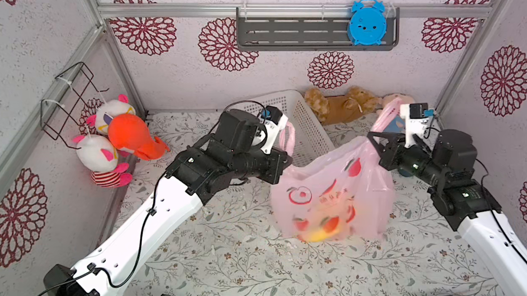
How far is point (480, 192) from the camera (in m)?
0.545
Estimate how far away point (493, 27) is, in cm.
97.0
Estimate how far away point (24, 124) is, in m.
0.693
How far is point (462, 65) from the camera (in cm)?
109.6
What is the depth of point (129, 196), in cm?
99.8
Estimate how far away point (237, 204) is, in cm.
98.4
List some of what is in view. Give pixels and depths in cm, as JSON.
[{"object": "brown teddy bear", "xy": [358, 101], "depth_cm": 113.6}, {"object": "red plush toy", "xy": [133, 133], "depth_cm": 88.8}, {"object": "blue alarm clock", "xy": [367, 26], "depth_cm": 91.6}, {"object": "black wire rack", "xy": [58, 116], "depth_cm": 76.9}]
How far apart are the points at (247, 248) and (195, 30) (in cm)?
70.0
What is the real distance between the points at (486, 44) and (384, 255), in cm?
74.9
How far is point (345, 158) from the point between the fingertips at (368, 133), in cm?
7.9
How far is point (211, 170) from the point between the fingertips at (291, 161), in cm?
26.4
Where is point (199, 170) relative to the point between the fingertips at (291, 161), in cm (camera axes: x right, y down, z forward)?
-15.0, 0.0, -22.6
